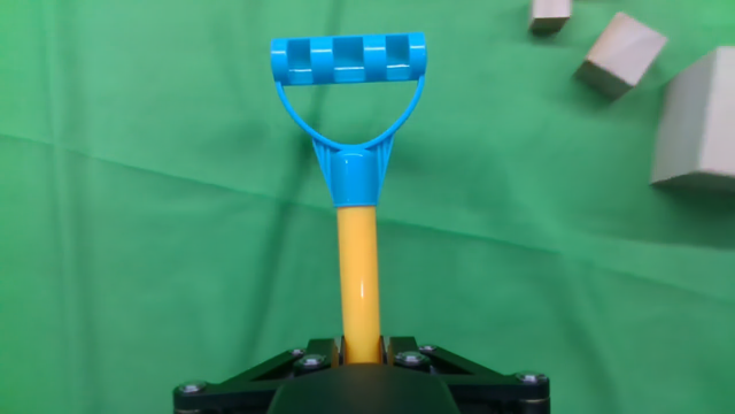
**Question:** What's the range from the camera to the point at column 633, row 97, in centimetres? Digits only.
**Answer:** 30.8

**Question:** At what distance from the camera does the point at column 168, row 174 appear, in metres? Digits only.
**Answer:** 0.341

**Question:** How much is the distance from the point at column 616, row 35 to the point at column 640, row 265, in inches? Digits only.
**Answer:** 5.1

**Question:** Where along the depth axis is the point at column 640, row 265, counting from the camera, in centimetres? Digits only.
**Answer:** 30.1

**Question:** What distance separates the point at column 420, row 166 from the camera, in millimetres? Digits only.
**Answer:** 321

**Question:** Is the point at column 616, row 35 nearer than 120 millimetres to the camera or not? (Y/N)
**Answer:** N

